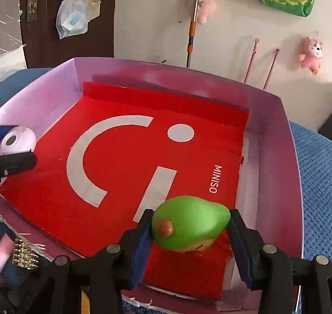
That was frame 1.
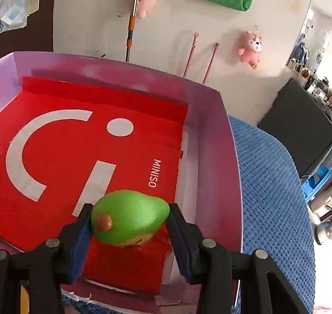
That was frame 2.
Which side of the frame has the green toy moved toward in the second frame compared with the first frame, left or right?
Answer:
left
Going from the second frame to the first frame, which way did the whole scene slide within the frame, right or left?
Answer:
right
